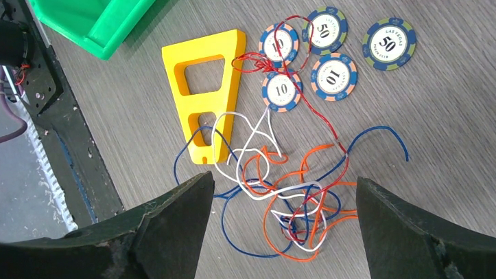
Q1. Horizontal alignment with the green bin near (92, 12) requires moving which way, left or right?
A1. Left.

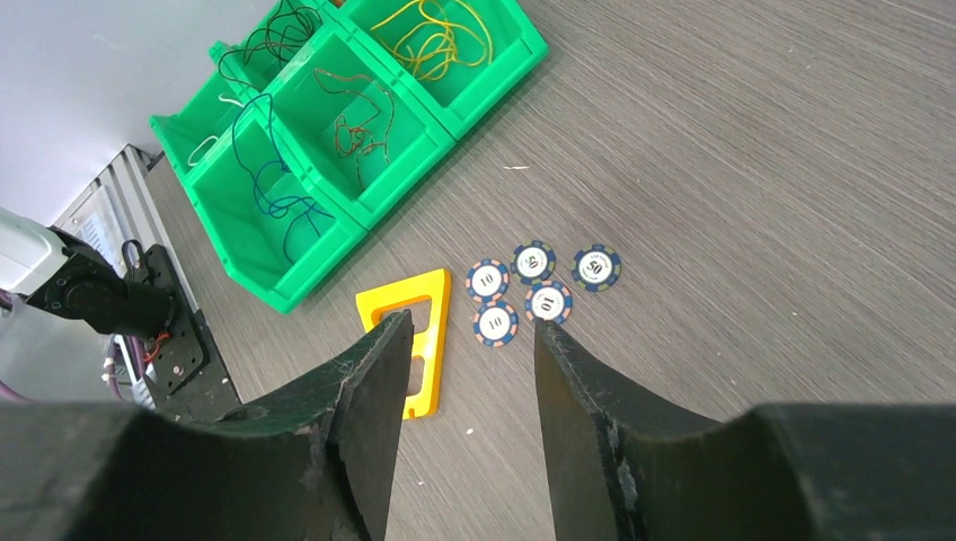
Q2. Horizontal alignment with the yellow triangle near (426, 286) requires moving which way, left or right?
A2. Left.

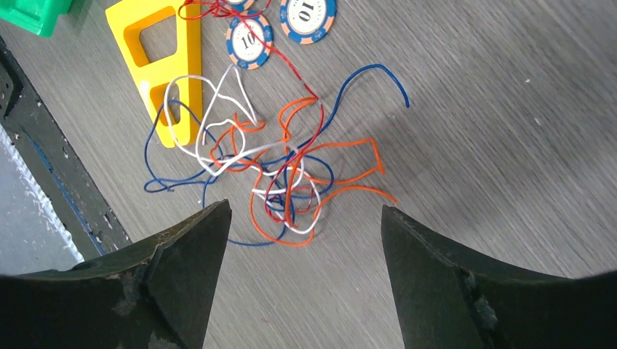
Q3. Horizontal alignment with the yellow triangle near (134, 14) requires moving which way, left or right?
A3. Left.

